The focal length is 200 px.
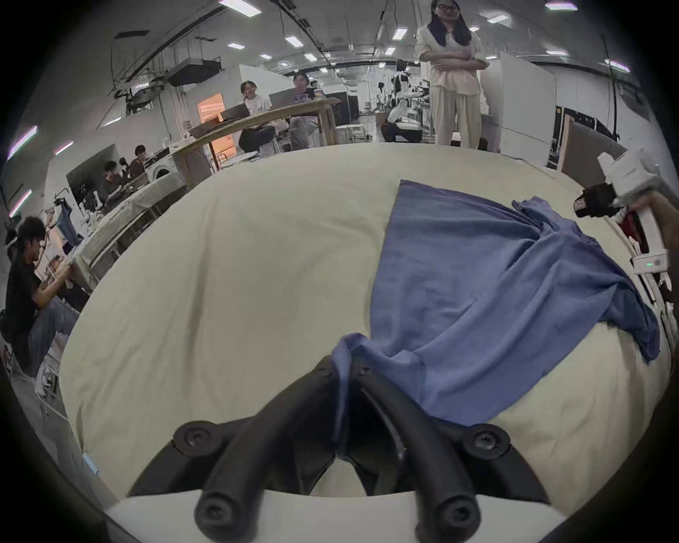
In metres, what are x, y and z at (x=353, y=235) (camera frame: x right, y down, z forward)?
(0.017, -0.049, 0.264)

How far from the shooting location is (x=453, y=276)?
193mm

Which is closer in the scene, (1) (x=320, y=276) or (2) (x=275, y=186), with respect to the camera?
(1) (x=320, y=276)

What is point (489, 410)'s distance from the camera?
92 millimetres

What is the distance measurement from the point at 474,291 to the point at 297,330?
0.177 metres

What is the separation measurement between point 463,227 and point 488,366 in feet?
0.650

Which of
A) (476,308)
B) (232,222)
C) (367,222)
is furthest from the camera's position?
(232,222)

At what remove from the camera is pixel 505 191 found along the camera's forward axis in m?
0.345

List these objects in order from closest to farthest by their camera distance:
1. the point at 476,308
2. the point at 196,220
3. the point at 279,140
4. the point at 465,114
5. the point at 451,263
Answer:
the point at 476,308, the point at 451,263, the point at 196,220, the point at 465,114, the point at 279,140

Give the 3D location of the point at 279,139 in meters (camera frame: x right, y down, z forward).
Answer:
(-0.809, -1.762, 2.233)

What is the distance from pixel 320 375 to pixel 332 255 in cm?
16.8

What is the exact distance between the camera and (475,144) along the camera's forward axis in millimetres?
1009

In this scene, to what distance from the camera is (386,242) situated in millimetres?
244

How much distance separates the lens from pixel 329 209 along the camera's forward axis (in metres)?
0.325

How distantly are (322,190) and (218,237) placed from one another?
225 mm

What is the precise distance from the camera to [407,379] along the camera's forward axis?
0.115 m

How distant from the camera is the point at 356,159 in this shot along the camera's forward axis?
21.76 inches

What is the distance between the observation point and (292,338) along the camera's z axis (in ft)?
0.550

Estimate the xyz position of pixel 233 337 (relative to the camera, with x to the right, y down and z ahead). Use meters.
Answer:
(-0.104, 0.064, 0.174)

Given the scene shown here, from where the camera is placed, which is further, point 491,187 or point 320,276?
point 491,187

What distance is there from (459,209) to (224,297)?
0.371 metres

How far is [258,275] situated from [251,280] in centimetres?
1.1

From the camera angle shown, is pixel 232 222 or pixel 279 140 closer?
pixel 232 222
